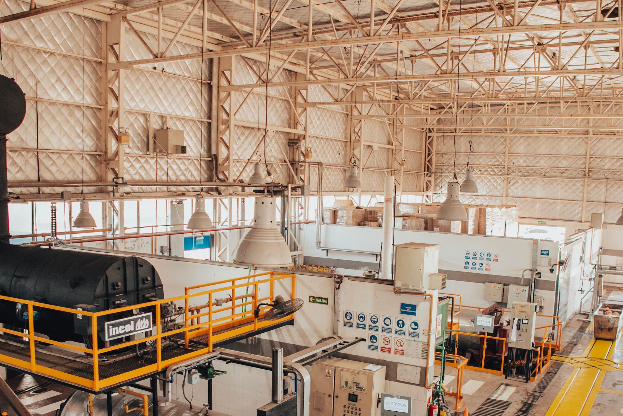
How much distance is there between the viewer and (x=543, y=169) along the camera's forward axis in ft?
128

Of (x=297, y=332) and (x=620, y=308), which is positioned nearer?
(x=297, y=332)

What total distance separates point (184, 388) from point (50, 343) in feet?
16.5

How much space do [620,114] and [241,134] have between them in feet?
54.6

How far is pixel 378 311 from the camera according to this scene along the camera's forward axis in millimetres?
12965

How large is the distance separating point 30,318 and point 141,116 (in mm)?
14407

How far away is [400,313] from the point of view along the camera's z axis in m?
12.7

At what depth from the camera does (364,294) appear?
1314 centimetres

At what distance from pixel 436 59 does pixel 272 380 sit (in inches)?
747

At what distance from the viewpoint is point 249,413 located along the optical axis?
13840 mm

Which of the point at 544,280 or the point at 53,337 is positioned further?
the point at 544,280

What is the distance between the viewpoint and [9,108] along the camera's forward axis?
10.9 m

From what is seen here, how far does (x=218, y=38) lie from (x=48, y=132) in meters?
7.84

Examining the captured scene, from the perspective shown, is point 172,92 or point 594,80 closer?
point 172,92

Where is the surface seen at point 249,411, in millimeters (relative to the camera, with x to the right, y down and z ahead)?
(-1355, 4427, 13854)

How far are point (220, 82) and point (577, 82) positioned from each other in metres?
16.9

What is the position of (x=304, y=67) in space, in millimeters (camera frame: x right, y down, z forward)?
(-313, -5604, 28040)

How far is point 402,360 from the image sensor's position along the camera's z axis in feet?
41.7

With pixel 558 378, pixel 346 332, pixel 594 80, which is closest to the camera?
pixel 346 332

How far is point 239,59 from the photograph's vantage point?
26.2m

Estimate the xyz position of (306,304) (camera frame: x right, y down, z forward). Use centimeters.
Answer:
(-11, 206, 1368)

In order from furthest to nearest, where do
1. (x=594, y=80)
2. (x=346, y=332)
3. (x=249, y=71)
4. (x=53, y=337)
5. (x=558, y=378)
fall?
(x=594, y=80), (x=249, y=71), (x=558, y=378), (x=346, y=332), (x=53, y=337)

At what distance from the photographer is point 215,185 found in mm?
23849
